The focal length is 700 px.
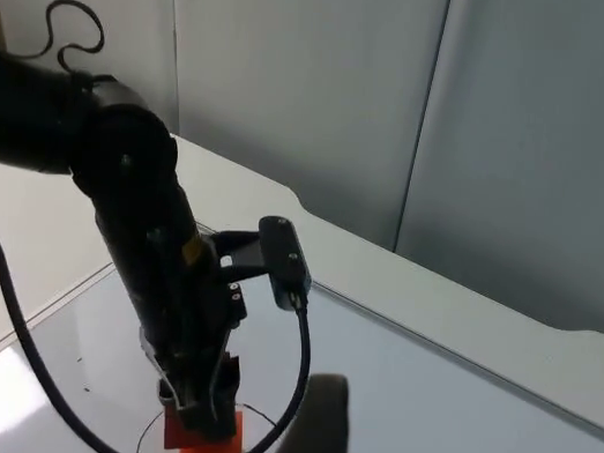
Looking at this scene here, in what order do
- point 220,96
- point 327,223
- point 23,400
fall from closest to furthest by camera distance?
1. point 23,400
2. point 327,223
3. point 220,96

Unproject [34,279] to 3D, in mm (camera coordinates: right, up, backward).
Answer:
(-287, -57, -769)

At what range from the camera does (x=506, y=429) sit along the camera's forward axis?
2.157 feet

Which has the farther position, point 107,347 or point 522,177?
point 522,177

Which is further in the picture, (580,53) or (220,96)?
(220,96)

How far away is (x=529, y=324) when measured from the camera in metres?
0.78

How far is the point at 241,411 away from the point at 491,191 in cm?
40.0

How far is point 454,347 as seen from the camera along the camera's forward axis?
0.74 metres

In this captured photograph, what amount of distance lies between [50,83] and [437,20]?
0.50m

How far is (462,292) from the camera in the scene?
81.0 centimetres

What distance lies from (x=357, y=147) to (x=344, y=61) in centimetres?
11.2

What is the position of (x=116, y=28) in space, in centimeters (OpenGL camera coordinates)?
(-27.7, 29.6, -107.0)

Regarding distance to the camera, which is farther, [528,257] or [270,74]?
[270,74]

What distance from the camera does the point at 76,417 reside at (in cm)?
60.0

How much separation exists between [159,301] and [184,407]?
73mm

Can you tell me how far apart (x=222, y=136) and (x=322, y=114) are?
20.1cm

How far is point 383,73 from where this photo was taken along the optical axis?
0.83m

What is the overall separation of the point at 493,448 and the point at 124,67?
786 mm

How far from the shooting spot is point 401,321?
2.498ft

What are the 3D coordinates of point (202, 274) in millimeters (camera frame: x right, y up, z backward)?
(-61, -29, -431)

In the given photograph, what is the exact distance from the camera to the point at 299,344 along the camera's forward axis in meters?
0.71

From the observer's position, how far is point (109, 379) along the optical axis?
66.3 centimetres

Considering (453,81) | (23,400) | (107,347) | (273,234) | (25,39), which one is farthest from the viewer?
(25,39)
